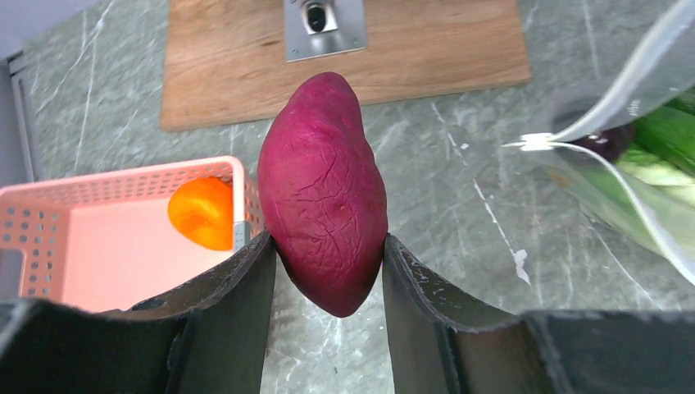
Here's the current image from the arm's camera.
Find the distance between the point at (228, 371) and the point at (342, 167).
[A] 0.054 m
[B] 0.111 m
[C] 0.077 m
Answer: C
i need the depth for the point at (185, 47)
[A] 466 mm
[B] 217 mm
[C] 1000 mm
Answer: A
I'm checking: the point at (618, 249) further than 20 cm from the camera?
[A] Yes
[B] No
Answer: A
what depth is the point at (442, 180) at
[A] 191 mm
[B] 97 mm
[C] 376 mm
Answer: C
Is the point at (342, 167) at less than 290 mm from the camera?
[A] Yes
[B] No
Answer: A
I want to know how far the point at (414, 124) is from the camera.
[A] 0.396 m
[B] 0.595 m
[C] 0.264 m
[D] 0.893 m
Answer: A
